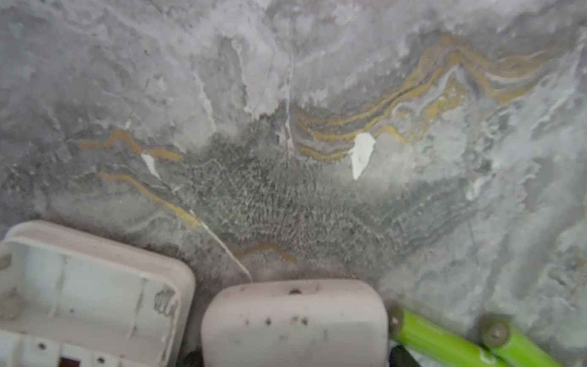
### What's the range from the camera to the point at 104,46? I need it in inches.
3.1 in

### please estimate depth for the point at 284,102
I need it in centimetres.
8.3 cm

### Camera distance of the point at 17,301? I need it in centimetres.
7.9 cm

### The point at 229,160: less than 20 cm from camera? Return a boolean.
True

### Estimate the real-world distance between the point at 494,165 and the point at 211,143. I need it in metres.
0.087 m

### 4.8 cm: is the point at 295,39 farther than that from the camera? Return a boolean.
True

